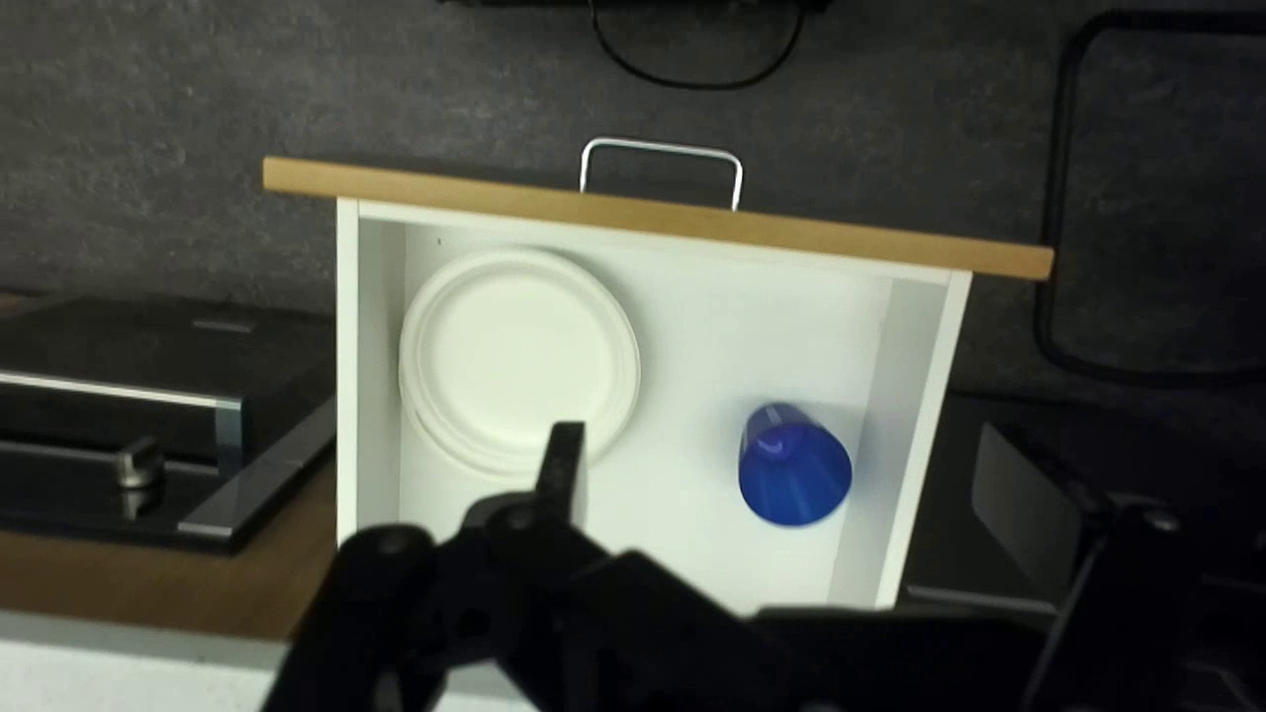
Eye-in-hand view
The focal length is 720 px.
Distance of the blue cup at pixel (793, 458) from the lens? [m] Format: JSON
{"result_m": 0.49}
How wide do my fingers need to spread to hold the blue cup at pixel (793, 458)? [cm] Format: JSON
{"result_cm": 8}
